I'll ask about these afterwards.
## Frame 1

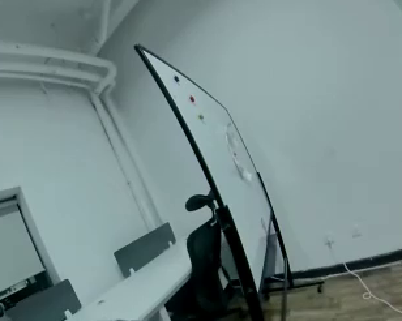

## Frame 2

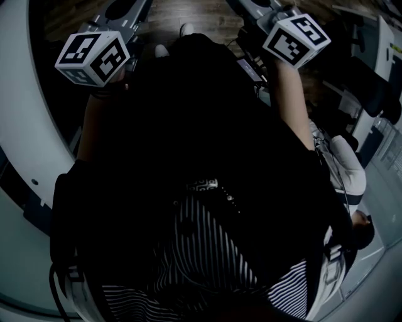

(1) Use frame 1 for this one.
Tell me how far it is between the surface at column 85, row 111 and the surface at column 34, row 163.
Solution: 0.96 metres
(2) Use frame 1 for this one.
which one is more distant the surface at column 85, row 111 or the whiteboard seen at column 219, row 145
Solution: the surface at column 85, row 111
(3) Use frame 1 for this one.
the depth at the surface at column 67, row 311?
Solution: 0.82 metres
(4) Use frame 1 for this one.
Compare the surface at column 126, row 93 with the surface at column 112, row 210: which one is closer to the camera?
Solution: the surface at column 112, row 210
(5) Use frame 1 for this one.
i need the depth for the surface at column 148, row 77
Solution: 2.31 metres
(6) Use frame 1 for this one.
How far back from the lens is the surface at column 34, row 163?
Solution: 1.24 metres
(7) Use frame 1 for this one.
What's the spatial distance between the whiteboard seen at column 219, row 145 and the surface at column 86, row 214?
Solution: 1.25 metres
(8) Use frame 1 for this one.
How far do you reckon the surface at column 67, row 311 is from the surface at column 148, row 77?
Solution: 2.46 metres
